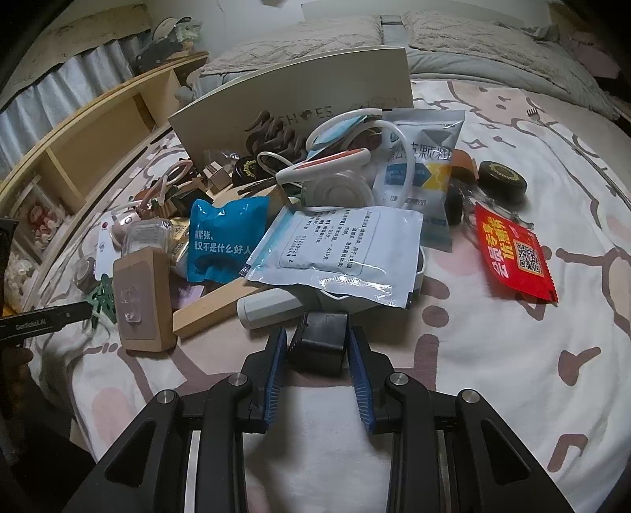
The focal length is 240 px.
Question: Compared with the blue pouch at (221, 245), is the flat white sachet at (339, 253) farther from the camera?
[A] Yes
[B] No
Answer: [B]

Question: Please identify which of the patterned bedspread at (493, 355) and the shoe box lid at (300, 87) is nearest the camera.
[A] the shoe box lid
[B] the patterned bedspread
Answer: [B]

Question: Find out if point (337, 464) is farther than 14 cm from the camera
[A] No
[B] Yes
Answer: [A]

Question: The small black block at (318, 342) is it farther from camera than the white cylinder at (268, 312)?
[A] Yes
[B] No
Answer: [B]

